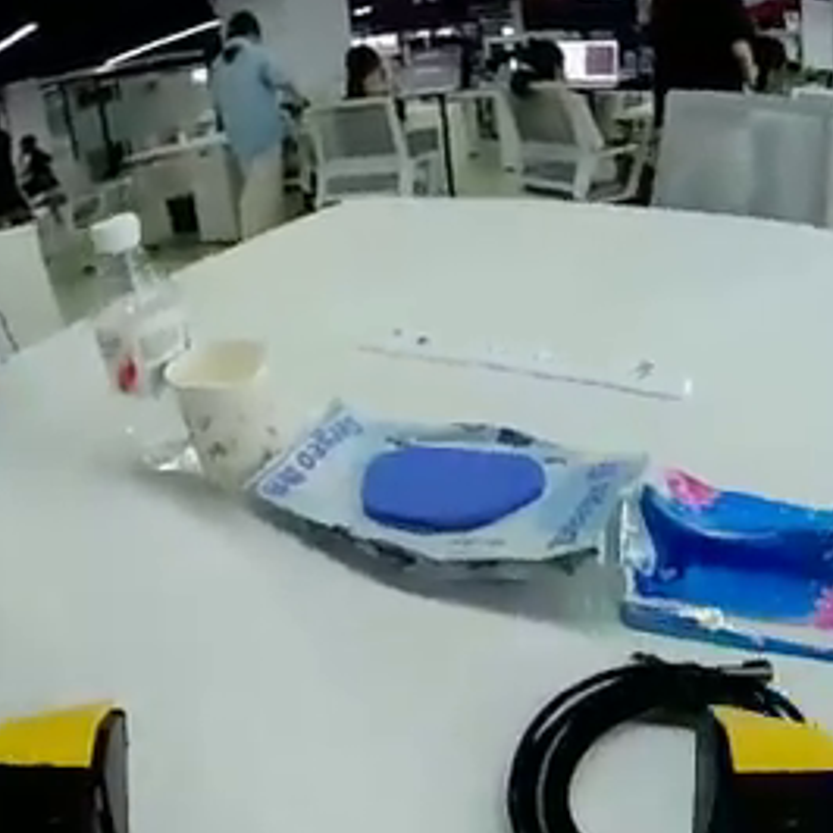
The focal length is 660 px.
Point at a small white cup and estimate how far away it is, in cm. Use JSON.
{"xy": [220, 393], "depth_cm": 37.0}
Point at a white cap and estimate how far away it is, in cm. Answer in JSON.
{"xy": [117, 236], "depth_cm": 37.4}
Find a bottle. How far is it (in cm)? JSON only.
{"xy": [145, 324], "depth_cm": 39.3}
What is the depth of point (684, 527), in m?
0.293
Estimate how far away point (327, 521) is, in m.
0.351
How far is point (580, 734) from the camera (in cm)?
21.8
